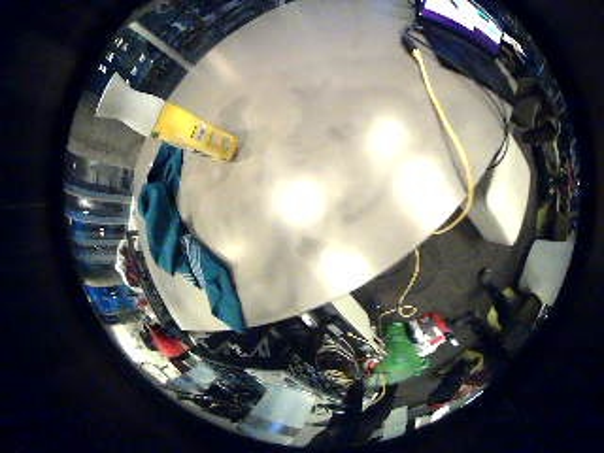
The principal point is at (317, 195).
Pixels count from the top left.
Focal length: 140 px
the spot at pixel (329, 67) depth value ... 223 millimeters.
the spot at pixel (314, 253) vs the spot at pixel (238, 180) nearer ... The spot at pixel (314, 253).
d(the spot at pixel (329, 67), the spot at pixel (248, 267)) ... 394 millimeters.
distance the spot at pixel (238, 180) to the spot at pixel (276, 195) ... 82 millimeters.
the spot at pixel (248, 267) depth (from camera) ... 204 millimeters.
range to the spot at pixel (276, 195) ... 207 millimeters.
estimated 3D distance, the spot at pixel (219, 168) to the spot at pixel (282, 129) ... 147 millimeters.
